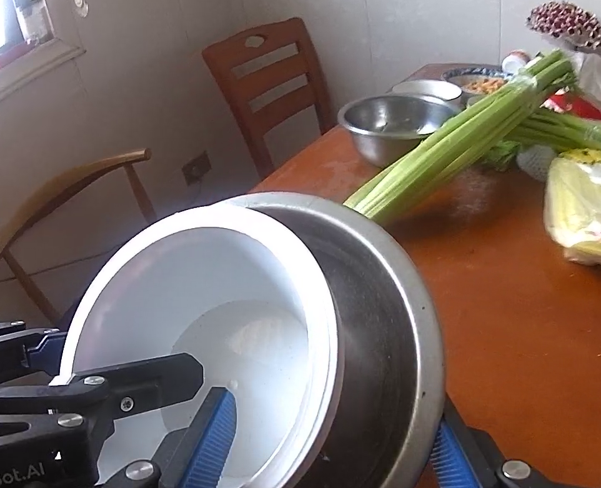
Question: What's the range from the camera to the surface at [238, 157] in meters? Answer in a sentence.
Answer: The surface at [238, 157] is at a depth of 1.420m.

Question: Which is the far one, the surface at [263, 227] or the surface at [55, 430]? Answer in a sentence.
Answer: Of the surface at [263, 227] and the surface at [55, 430], the one with the larger depth is the surface at [263, 227].

Question: Say the depth of the surface at [124, 117]. (Unit: meters) Answer in a sentence.
Answer: The surface at [124, 117] is at a depth of 0.983m.

